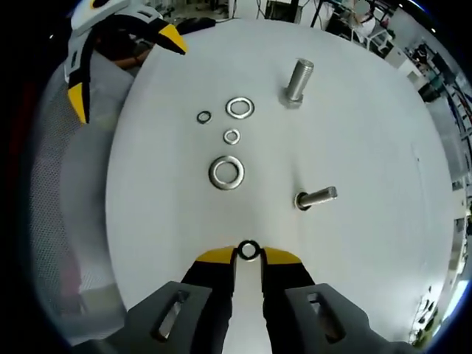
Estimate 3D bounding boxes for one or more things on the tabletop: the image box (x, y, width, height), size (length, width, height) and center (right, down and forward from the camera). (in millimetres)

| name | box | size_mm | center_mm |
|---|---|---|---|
| silver metal bolt | [294, 187, 44, 24] | [17, 9, 63] | [63, 19, 119] |

